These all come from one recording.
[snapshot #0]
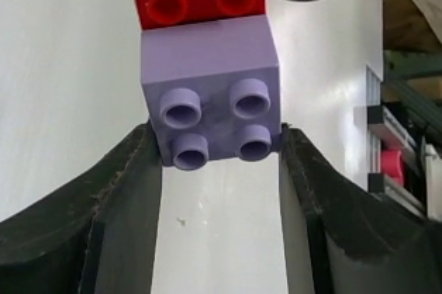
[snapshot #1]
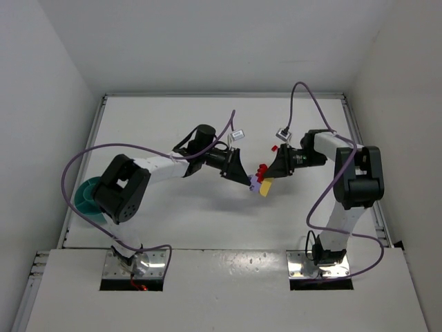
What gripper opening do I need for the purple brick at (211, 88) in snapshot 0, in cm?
3.0 centimetres

